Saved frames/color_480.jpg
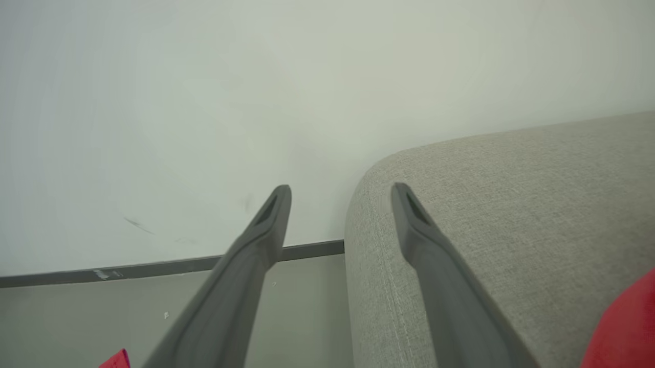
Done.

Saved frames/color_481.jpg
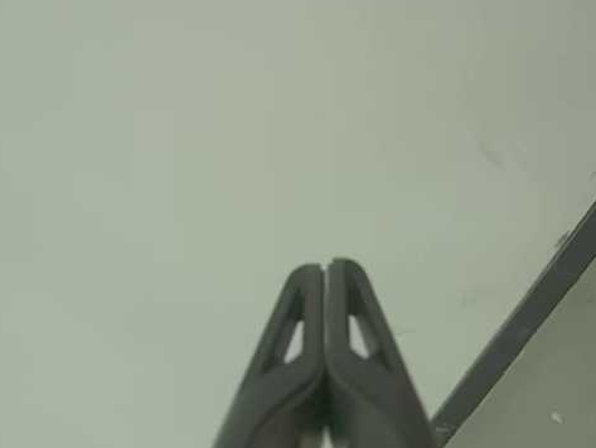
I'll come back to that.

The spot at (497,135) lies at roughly 61.8 cm from the camera.
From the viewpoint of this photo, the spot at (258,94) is 56.2 cm away.
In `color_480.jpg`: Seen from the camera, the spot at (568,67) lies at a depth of 35.7 cm.
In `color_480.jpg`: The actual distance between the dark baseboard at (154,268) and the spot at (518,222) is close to 74.9 cm.
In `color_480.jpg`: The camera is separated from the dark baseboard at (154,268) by 62.6 cm.
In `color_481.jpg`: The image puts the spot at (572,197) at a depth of 67.4 cm.
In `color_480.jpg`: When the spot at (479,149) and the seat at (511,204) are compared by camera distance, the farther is the spot at (479,149).
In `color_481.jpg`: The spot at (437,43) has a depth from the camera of 55.0 cm.
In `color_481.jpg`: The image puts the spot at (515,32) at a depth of 55.2 cm.
